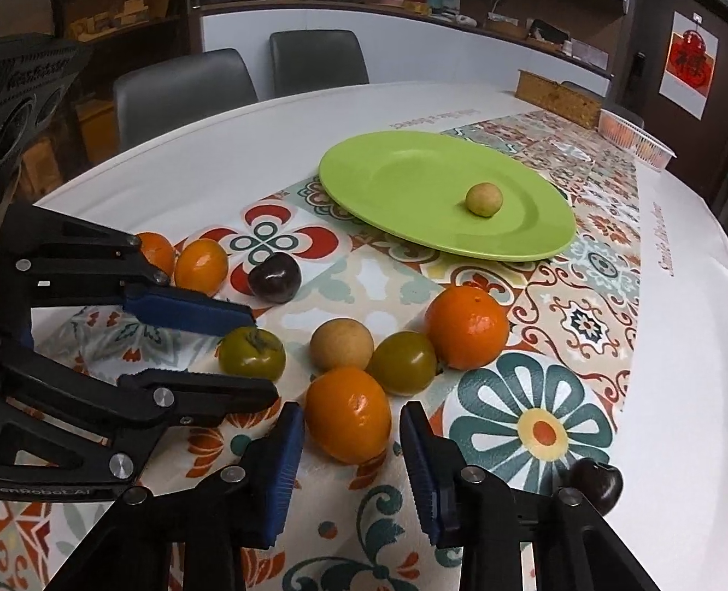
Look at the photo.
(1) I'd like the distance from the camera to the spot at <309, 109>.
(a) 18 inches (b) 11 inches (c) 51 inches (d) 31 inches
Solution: (a) 18 inches
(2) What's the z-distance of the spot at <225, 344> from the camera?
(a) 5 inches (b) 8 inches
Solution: (a) 5 inches
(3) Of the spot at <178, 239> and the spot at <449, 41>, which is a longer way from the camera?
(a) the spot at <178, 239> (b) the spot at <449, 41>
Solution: (b) the spot at <449, 41>
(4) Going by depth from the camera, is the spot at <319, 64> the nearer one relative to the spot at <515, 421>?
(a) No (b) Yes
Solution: (a) No
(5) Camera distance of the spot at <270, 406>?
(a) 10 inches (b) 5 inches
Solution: (b) 5 inches
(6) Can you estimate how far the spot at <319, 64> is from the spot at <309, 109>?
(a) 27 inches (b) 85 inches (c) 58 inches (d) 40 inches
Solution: (a) 27 inches
